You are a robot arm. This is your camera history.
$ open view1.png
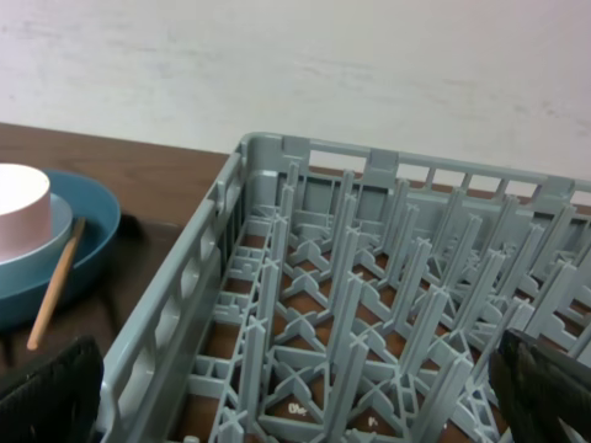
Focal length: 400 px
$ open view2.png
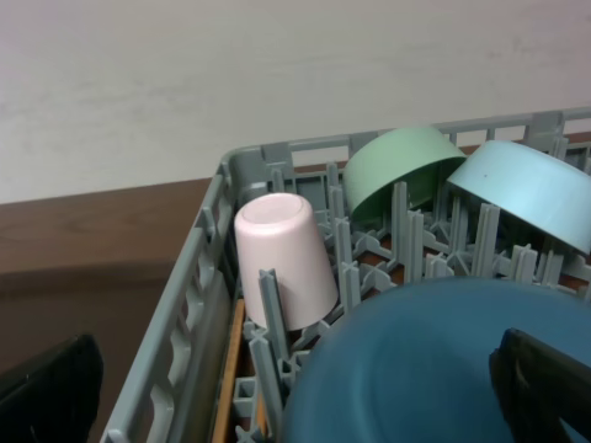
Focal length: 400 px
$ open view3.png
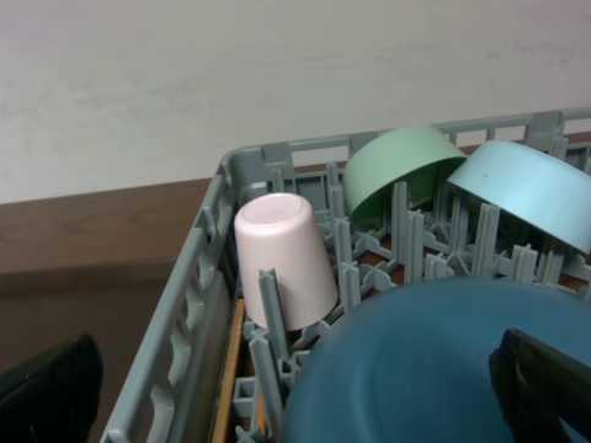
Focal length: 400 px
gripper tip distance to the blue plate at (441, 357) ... 10 cm.
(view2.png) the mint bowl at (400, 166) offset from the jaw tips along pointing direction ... 24 cm.
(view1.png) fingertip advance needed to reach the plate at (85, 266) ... 18 cm.
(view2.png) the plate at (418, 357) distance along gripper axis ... 6 cm.
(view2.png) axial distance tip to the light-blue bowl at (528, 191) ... 19 cm.
